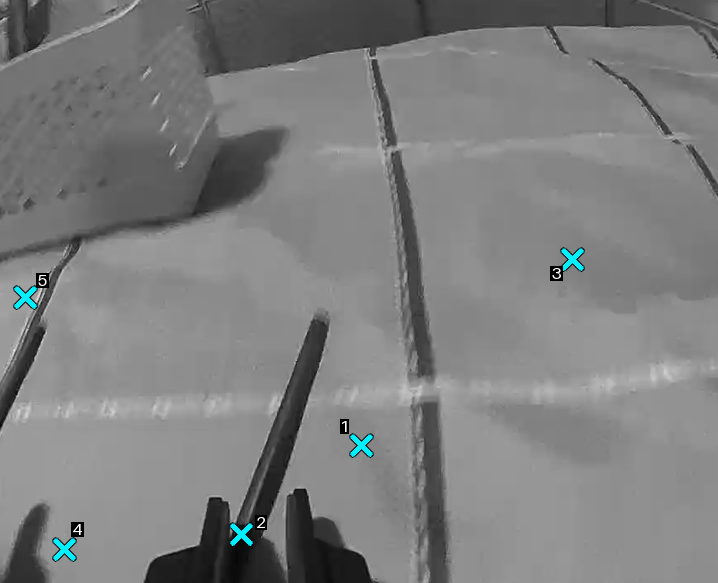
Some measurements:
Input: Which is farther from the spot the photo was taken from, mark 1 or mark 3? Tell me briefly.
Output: Mark 3.
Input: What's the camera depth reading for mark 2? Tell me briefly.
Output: About 4.8 inches.
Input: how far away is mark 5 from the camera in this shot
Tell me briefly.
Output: It's about 8.3 inches away.
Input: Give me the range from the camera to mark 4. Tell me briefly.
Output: Estimated at 4.8 inches.
